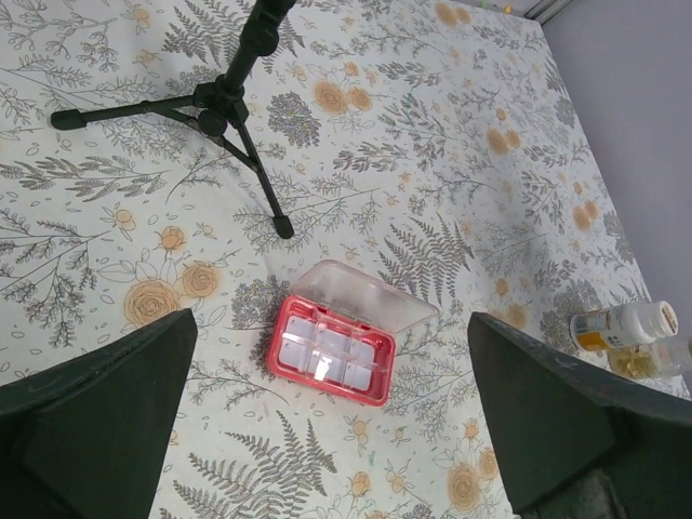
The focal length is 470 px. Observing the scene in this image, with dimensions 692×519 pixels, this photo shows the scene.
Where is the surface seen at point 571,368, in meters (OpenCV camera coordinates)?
(0.047, 0.023, 0.098)

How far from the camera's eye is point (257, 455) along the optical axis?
34.6 cm

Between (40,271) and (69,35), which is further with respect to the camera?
(69,35)

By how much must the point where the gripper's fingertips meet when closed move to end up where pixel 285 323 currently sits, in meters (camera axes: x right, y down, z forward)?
(-0.043, 0.032, 0.227)

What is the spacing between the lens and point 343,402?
397 millimetres

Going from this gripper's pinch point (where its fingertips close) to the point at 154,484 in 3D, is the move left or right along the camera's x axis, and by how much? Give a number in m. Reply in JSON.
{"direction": "left", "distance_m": 0.044}

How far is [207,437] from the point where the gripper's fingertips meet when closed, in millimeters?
231

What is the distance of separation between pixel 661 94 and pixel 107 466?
0.872 meters

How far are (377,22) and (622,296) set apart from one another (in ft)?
1.705

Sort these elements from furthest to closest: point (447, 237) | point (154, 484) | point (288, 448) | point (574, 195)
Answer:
point (574, 195) → point (447, 237) → point (288, 448) → point (154, 484)

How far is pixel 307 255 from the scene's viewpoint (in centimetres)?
42.2

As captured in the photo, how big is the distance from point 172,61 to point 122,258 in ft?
0.624

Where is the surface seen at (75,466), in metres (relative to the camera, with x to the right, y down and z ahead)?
(-0.048, 0.037, 0.081)

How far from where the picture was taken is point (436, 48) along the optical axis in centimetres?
62.9

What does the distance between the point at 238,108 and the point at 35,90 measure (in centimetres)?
15.1

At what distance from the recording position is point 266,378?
0.367m

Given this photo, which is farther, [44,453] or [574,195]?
[574,195]

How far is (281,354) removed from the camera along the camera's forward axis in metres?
0.376

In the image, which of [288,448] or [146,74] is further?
[146,74]

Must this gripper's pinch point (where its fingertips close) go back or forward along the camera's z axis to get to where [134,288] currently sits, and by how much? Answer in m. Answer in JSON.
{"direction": "forward", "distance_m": 0.186}

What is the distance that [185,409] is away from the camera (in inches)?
12.93

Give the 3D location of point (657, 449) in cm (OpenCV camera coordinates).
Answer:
(4.2, 2.6, 6.3)

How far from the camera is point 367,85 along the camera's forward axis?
0.533 meters

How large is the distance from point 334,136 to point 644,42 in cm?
57.1

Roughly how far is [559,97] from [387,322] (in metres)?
0.558

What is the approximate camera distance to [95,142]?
0.352m

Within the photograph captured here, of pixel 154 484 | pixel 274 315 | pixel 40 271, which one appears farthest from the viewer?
pixel 274 315
